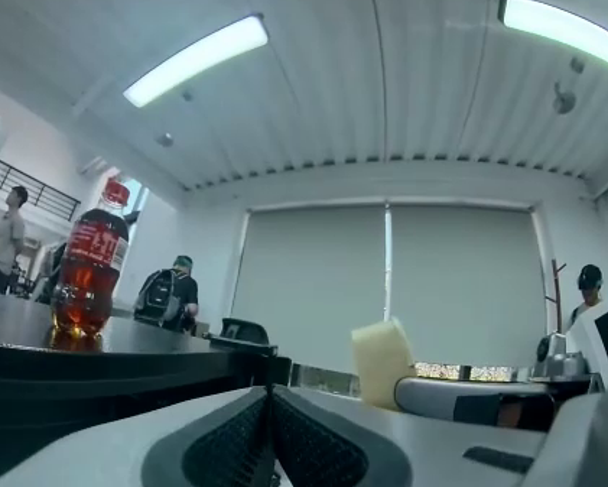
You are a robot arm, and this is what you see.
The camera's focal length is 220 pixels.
| deeper of point x=363, y=231 and point x=247, y=78 | point x=363, y=231 |
| point x=172, y=234-point x=322, y=263 closer to camera | point x=322, y=263 |
| sensor-to-point x=221, y=138 distance (feet) | 7.1 |
| point x=442, y=133 depth estimate (feet) | 6.3 |
| true distance point x=162, y=213 to point x=172, y=234 (feet) | 1.9 |
| point x=363, y=231 to point x=221, y=138 straight line (feet) | 6.0 |
| point x=162, y=213 camera distance (feet) | 10.3 |
| Euclidean point x=442, y=133–point x=322, y=263 (feet) | 5.8 |
